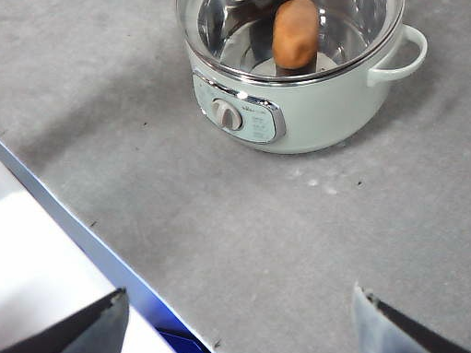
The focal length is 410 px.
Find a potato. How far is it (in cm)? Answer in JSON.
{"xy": [296, 33], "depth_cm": 47.1}
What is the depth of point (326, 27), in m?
0.533
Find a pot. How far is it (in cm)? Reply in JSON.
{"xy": [314, 109], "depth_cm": 42.6}
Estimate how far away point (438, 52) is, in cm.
55.7
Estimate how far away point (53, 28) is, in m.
0.681
